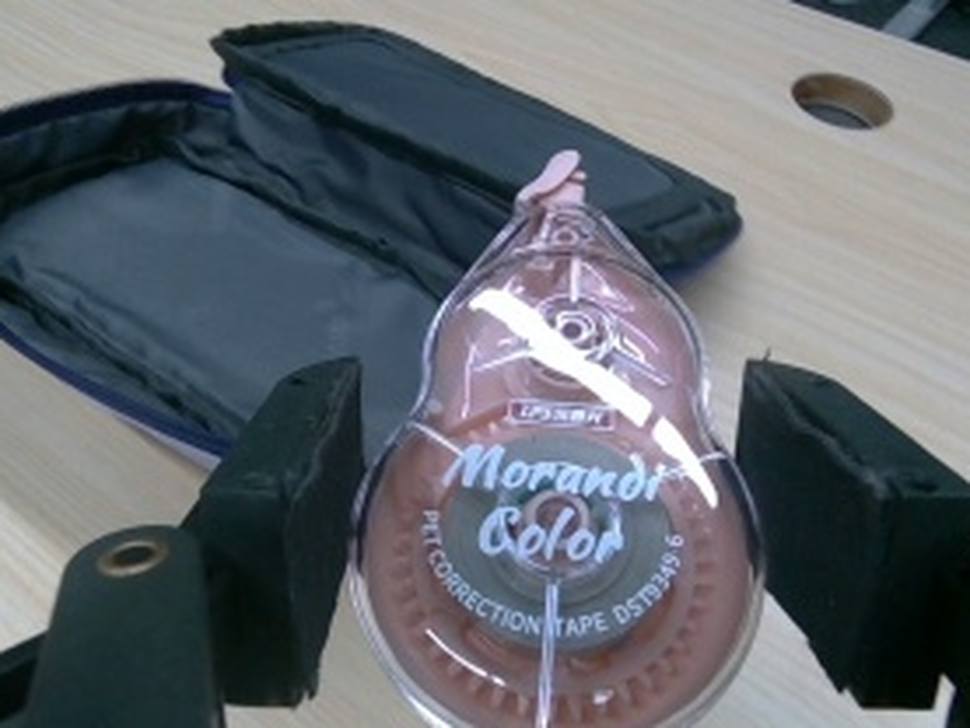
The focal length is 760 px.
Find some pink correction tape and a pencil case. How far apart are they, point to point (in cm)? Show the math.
Pink correction tape: pixel (555, 554), depth ≈ 7.7 cm
Pencil case: pixel (194, 236), depth ≈ 27.8 cm
Difference in the image plane ≈ 13.1 cm
Depth difference = 27.8 - 7.7 = 20.1 cm
Total distance = √(difference in the image plane² + depth difference²) = √(13.1² + 20.1²) = 24.0 cm
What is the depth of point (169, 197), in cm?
29.1
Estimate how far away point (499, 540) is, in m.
0.078
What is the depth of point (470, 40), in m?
0.393
